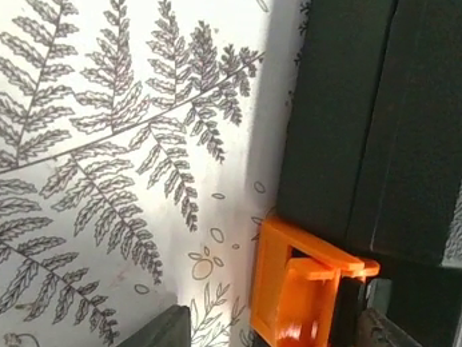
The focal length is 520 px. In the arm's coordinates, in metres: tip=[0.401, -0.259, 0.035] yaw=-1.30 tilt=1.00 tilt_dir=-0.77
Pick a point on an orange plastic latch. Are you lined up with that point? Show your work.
Orange plastic latch: at (297, 286)
Going straight down, the gripper lands at: (270, 314)
Gap right in the picture ≈ 0.003 m
Gap up in the picture ≈ 0.011 m
Picture right, in the arm's axes = (cos(yaw), sin(yaw)) = (cos(-1.30), sin(-1.30)) = (0.267, -0.964)
Picture up, in the arm's axes = (-sin(yaw), cos(yaw)) = (0.964, 0.267)
Move = gap right × picture right + gap up × picture up = 0.003 × (0.267, -0.964) + 0.011 × (0.964, 0.267) = (0.011, 0.000) m
Goal = tip + move = (0.401, -0.259) + (0.011, 0.000) = (0.412, -0.259) m
Distance to move = √(0.011² + 0.000²) = 0.011 m
Lined up (within 0.02 m)? 0.011 < 0.02, so yes
